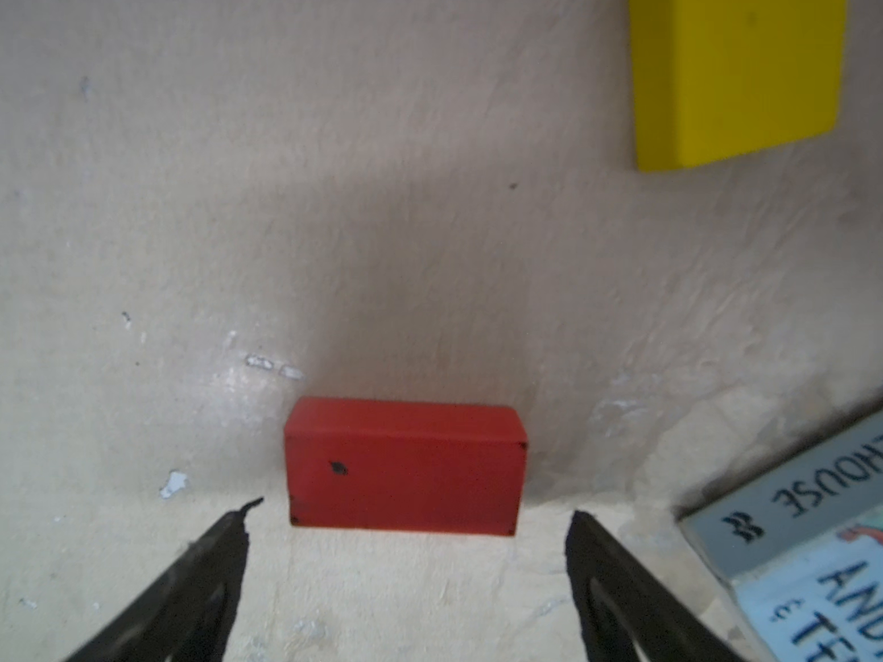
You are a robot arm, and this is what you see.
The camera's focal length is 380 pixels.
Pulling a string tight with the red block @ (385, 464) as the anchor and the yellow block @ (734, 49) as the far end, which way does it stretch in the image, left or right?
right
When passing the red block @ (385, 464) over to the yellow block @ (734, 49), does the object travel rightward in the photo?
yes
